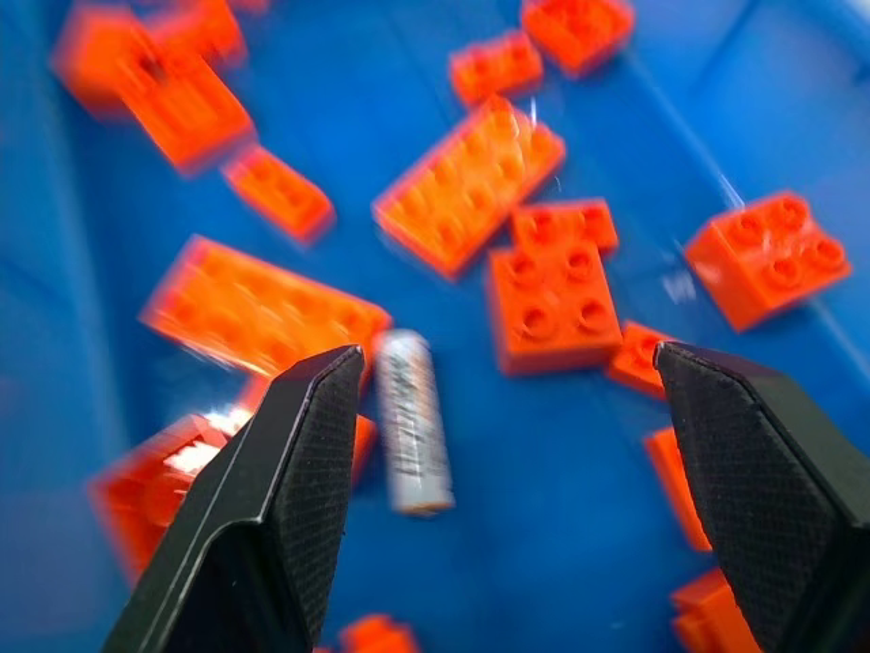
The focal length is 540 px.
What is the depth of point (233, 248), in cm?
17.0
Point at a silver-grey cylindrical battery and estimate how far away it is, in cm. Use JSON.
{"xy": [418, 468], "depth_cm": 13.7}
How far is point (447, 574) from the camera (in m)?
0.135
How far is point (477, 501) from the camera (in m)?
0.144
